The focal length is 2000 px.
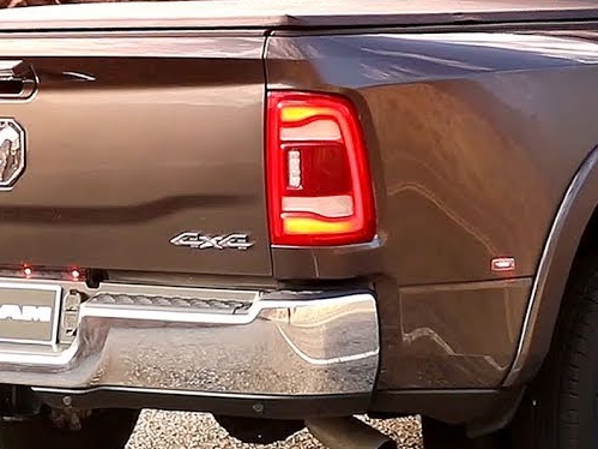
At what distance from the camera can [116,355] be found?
15.1 feet

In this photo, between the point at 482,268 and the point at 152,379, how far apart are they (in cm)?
82

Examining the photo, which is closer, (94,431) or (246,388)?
(246,388)

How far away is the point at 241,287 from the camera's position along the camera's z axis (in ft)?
14.9

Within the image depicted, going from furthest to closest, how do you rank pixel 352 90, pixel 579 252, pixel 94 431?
pixel 94 431, pixel 579 252, pixel 352 90

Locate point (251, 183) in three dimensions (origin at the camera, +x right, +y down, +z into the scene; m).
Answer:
(-0.11, -0.09, 4.44)

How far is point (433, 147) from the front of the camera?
4627 millimetres

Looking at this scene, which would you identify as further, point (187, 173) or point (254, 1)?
point (254, 1)

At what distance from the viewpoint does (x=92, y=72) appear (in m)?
4.62

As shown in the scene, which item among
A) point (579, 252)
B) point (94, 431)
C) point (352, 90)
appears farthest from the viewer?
point (94, 431)

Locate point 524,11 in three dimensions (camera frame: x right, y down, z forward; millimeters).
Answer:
(585, -553, 5160)

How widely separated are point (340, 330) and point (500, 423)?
0.69 m

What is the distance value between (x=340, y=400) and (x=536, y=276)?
2.08ft

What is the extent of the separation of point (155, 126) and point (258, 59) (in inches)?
12.0

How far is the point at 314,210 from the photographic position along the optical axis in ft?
14.6

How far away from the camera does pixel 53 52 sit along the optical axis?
15.3 feet

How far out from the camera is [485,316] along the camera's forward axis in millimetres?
4770

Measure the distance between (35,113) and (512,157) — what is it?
3.74 ft

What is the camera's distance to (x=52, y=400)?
15.7 ft

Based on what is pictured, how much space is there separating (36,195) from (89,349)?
39 centimetres

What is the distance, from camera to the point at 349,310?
4.47m

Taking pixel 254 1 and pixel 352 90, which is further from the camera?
pixel 254 1

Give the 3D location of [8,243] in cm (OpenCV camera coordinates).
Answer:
(-68, 4, 479)
